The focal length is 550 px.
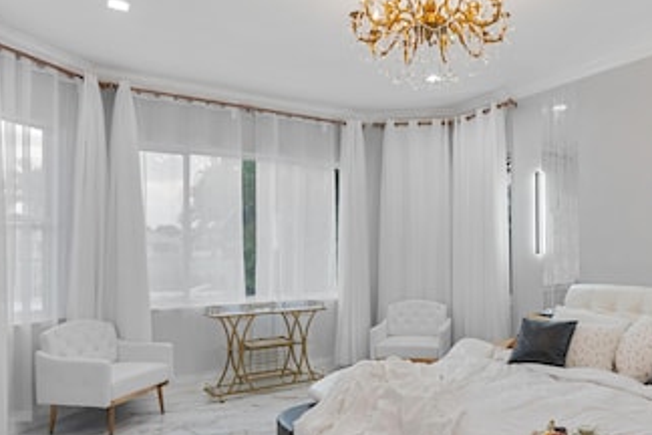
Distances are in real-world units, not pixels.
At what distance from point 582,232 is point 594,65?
137 centimetres

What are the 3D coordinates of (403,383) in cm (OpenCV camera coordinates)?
(42, 87, 280)

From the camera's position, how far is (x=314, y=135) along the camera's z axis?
20.0 feet

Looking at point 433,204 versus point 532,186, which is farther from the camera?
point 433,204

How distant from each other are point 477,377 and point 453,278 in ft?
8.06

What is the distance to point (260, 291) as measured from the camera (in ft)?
19.0

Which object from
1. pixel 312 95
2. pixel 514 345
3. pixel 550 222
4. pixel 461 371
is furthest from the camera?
pixel 312 95

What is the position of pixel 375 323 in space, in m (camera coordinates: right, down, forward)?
(0.59, 1.19, 6.07)

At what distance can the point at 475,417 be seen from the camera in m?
2.46

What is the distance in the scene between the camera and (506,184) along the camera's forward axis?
5.18 m

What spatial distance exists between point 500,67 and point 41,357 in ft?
13.7

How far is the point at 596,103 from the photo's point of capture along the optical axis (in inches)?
167

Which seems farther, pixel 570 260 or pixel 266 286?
pixel 266 286

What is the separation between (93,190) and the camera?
16.1 ft

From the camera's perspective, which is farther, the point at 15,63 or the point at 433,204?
the point at 433,204

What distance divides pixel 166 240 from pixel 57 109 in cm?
139

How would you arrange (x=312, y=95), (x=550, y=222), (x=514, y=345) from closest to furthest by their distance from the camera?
1. (x=514, y=345)
2. (x=550, y=222)
3. (x=312, y=95)

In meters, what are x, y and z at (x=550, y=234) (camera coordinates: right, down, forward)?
(2.03, 0.15, 4.66)

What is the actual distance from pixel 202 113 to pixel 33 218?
1752 mm

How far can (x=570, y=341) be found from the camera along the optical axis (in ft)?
11.2

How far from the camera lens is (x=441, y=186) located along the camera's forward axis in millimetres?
5801

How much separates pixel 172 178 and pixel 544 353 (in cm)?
376

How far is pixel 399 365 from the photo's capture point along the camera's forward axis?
9.96 feet
